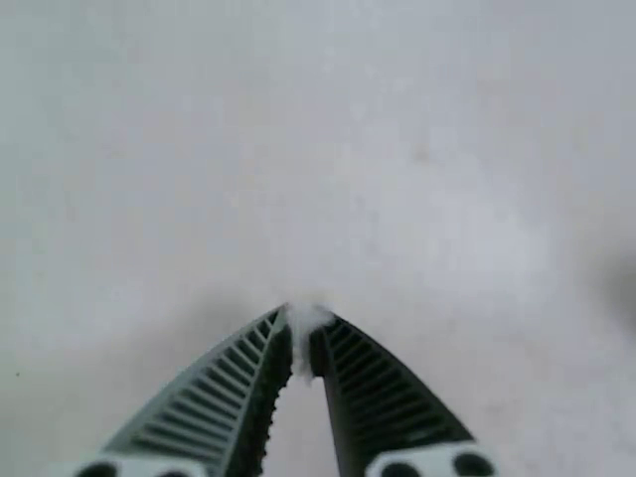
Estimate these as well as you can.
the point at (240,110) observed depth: 12.8 cm
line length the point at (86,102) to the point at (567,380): 16.6 cm
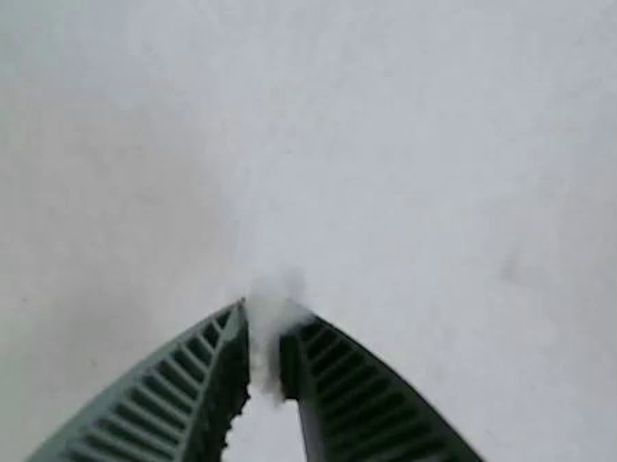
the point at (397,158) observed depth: 15.2 cm
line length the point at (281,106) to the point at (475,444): 9.4 cm
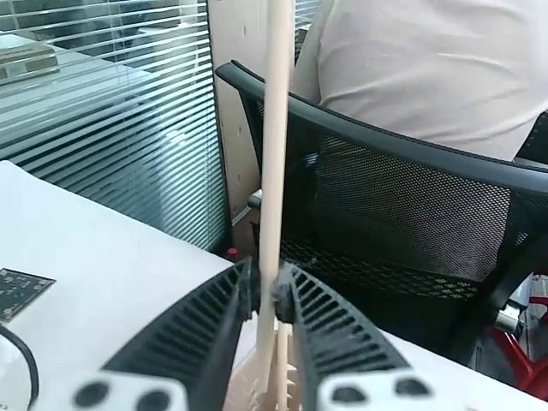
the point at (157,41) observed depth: 84.3 cm
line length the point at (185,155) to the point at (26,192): 50.4 cm
